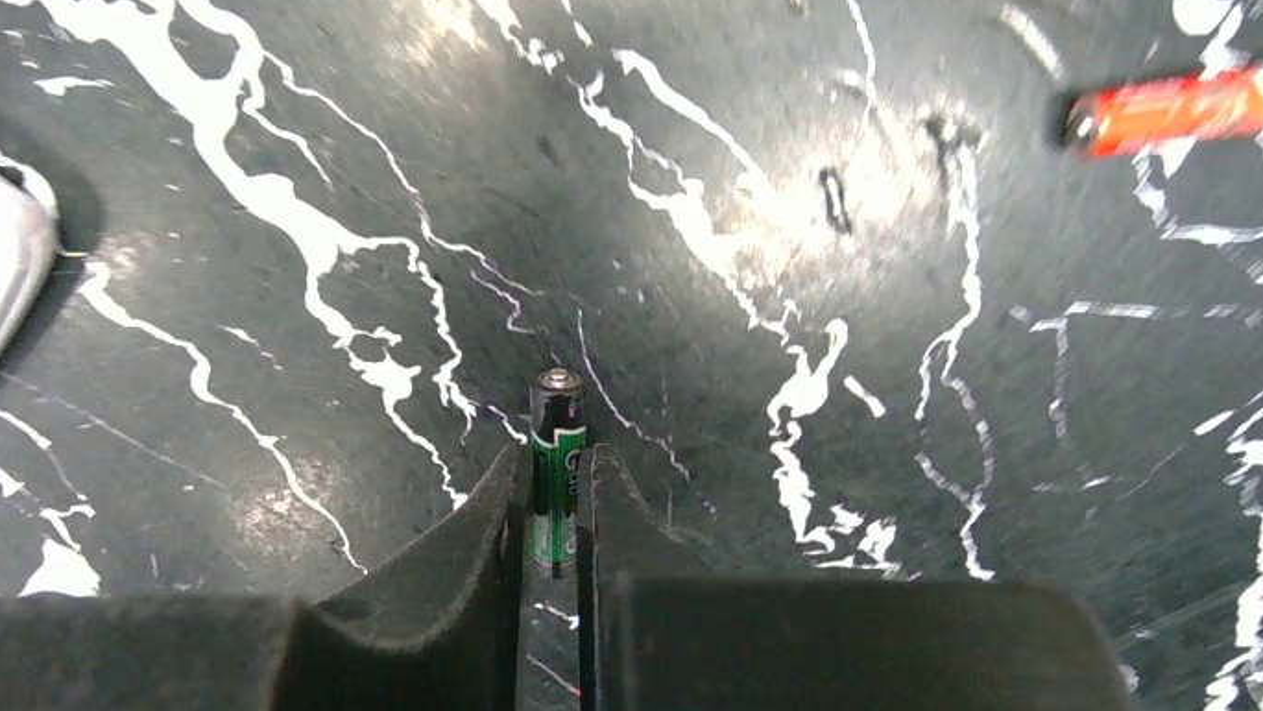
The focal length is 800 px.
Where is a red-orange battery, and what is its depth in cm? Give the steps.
Location: (1214, 100)
Edge pixels: (1203, 74), (1214, 138)
Span in pixels = sqrt((1214 - 1203)^2 + (138 - 74)^2) = 65 px
Physical span ≈ 1.1 cm
Distance = focal length * physical span / span in pixels = 800 * 1.1 / 65 = 13.5 cm
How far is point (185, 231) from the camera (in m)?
0.143
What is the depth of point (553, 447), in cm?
14.0
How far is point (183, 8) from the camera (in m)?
0.130
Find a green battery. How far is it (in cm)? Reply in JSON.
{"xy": [558, 464], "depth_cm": 13.9}
